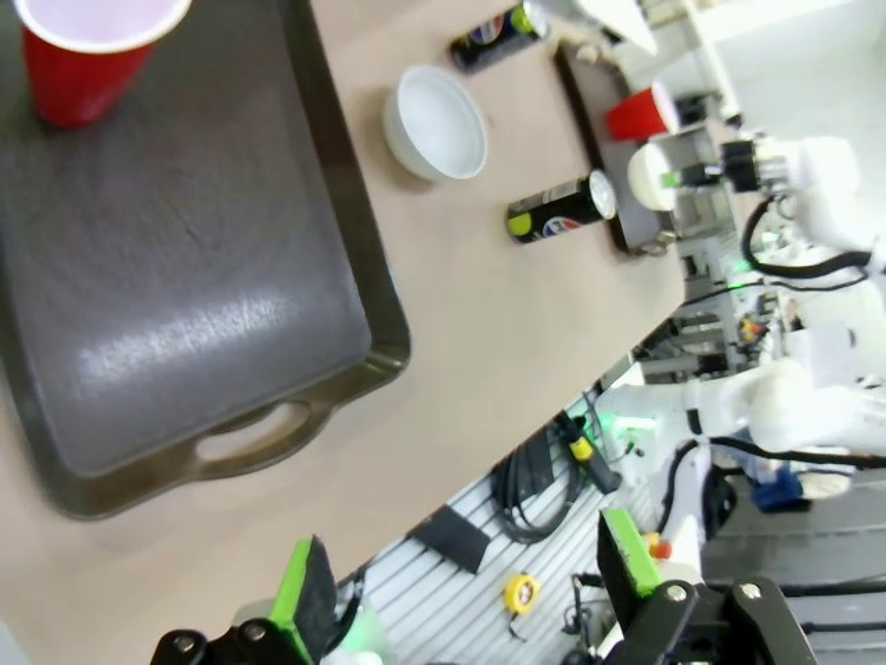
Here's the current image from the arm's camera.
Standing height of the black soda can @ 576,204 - 11.4 cm.
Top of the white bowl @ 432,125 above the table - 4.8 cm.
